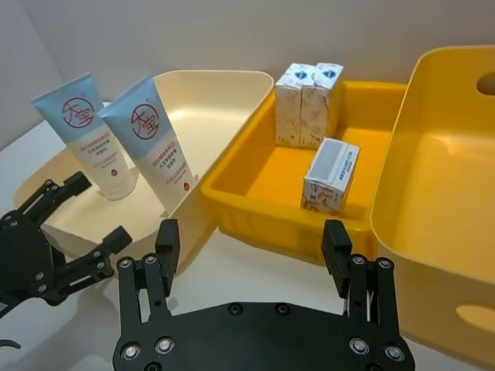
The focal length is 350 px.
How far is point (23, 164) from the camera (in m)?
0.652
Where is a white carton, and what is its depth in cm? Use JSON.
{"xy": [328, 178], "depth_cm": 29.1}
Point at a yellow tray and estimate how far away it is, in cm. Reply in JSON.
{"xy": [442, 210], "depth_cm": 36.4}
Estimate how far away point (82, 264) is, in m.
0.254
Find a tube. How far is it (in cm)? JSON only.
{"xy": [71, 106], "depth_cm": 42.3}
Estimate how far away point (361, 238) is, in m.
0.292
